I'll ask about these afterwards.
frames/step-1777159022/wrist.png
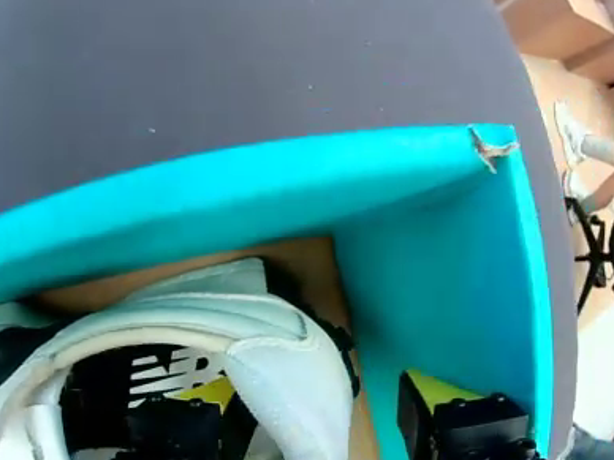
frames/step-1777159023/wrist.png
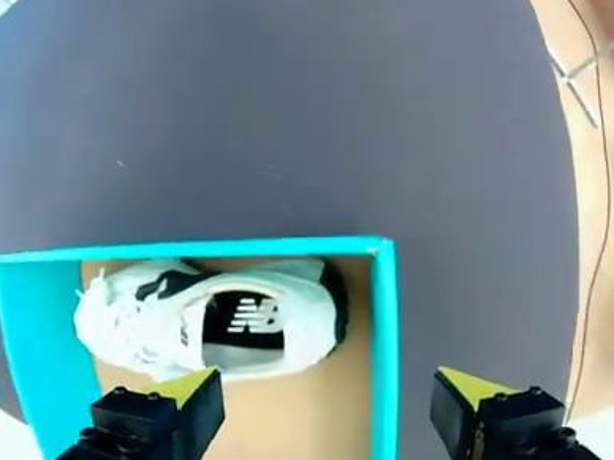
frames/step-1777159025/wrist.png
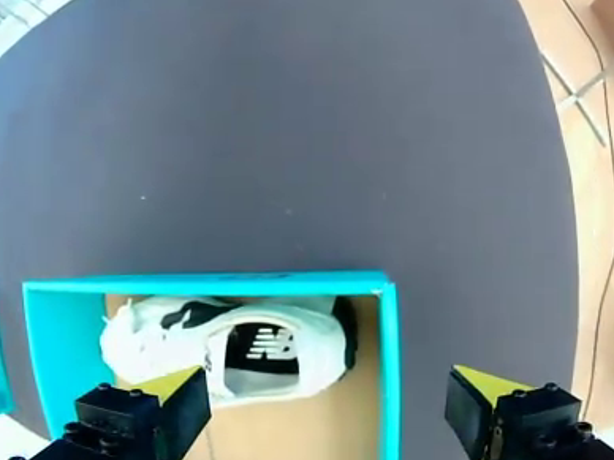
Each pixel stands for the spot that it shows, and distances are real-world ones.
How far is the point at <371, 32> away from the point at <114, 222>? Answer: 0.410 m.
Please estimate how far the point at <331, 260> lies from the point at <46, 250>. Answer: 0.468 m.
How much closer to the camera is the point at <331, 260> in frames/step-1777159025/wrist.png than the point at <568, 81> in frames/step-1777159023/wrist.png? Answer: 0.594 m.
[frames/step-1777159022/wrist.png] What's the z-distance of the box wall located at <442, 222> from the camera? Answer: 0.087 m.
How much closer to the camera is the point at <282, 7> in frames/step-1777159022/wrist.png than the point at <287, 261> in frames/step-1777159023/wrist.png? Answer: 0.120 m.
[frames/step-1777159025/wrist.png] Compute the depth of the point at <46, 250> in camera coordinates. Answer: 0.432 m.
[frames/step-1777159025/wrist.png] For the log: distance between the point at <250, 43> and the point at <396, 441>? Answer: 0.453 m.
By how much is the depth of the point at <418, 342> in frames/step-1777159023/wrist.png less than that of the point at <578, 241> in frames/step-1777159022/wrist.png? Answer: 0.948 m.
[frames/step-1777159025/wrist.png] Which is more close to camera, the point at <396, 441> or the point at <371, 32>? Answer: The point at <396, 441>.
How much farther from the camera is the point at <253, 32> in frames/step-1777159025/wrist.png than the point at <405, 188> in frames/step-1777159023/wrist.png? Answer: 0.077 m.
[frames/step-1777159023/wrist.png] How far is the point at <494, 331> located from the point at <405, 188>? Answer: 0.173 m.
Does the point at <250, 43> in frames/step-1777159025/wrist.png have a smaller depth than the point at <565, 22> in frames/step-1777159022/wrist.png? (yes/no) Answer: Yes.
